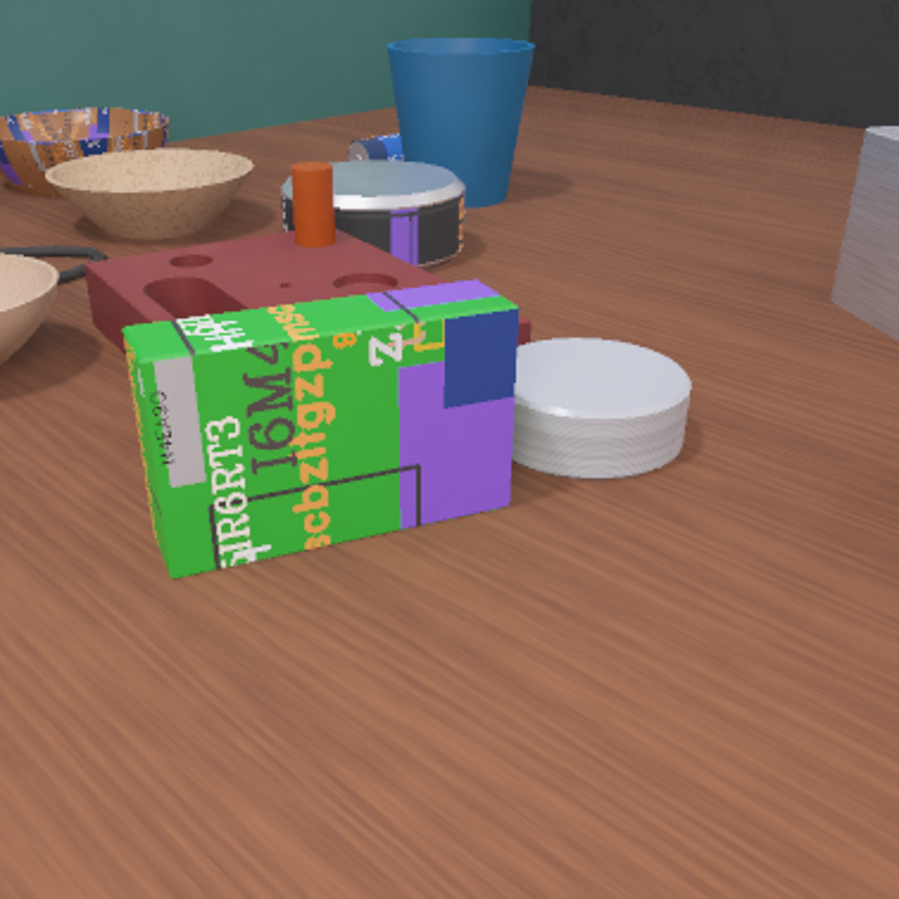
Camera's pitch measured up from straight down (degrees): 63
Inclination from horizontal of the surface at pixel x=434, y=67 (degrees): 82
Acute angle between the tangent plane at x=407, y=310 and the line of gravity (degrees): 88
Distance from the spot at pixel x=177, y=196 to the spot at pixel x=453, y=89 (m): 0.153
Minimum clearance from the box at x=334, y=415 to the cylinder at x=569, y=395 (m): 0.012
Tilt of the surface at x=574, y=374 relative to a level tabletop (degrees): 0
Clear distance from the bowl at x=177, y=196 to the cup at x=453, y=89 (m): 0.085
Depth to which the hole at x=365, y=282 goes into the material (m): 0.004
